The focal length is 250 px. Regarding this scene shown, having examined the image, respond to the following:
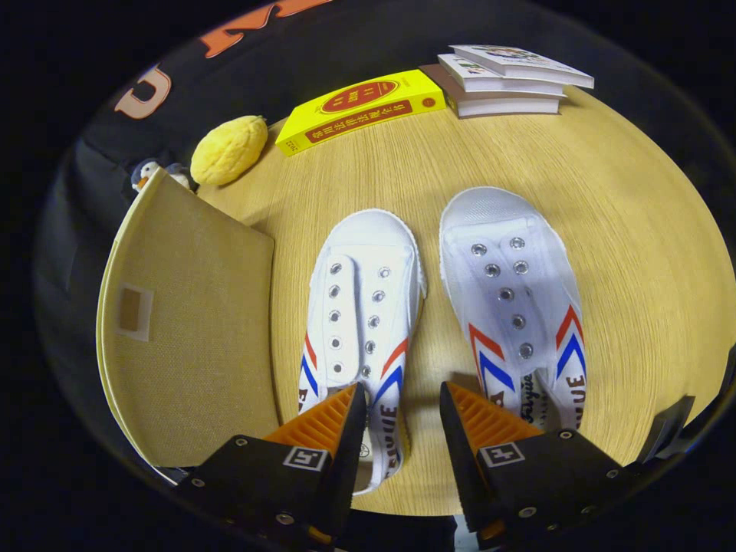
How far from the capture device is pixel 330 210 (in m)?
0.262

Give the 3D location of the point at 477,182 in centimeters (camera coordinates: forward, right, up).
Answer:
(20.5, 9.9, 10.3)

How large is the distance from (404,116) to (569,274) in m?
0.321

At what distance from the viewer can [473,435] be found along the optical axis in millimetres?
76

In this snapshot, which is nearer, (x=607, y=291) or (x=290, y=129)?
(x=607, y=291)

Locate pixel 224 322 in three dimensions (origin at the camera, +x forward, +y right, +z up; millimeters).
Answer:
(187, -124, -43)

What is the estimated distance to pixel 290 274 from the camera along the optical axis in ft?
0.824

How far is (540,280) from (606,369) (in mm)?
102

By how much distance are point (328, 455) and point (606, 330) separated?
194 millimetres

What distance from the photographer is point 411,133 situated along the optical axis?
26.8cm

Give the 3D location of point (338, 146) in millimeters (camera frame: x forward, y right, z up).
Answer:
(310, -47, 208)

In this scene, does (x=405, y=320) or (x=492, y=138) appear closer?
(x=405, y=320)

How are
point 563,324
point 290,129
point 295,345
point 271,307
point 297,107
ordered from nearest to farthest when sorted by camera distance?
point 563,324 < point 295,345 < point 271,307 < point 290,129 < point 297,107

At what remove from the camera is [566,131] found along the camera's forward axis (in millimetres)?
183

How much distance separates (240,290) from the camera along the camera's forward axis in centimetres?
21.5

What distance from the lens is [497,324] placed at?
0.116m

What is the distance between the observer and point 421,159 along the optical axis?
24.2cm

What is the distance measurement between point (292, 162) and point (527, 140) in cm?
32.4

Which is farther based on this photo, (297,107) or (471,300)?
(297,107)

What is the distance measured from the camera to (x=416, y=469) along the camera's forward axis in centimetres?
12.9

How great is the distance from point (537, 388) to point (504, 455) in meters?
0.064

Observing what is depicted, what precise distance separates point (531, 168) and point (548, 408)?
23.6cm

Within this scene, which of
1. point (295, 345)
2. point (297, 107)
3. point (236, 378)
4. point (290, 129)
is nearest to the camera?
point (236, 378)
